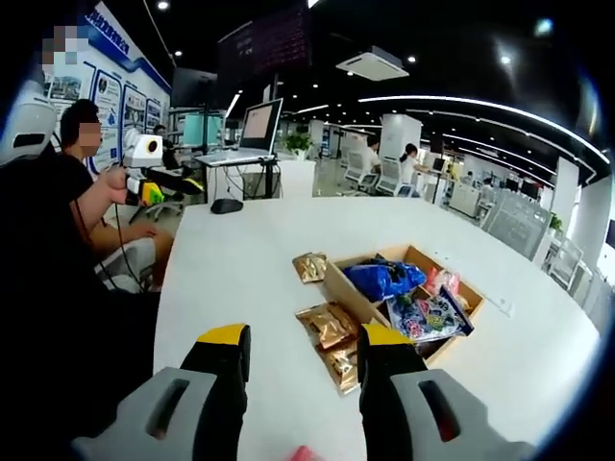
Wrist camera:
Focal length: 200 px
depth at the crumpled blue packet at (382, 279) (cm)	21.4
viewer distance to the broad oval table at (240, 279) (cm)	30.8
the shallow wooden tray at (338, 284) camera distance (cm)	27.4
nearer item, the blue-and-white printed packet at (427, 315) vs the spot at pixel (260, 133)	blue-and-white printed packet at (427, 315)
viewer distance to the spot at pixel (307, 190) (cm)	221.0
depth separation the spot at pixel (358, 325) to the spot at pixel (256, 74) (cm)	40.5
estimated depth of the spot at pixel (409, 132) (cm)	445.9
